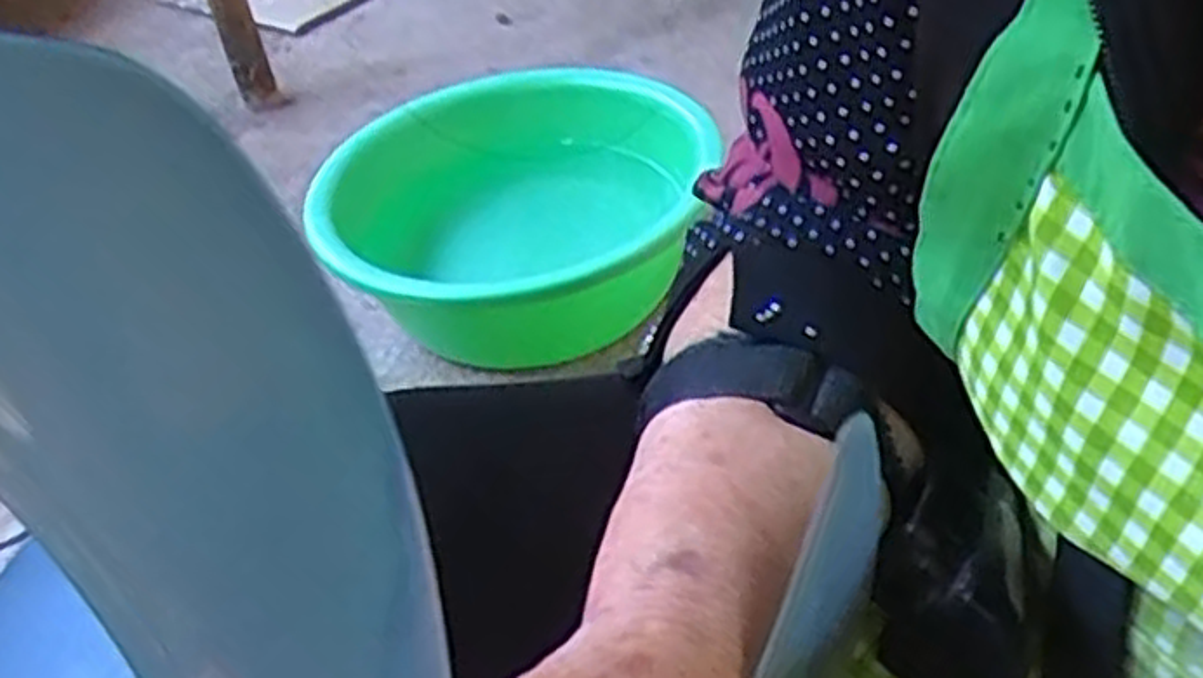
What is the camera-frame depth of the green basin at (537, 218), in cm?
103.4
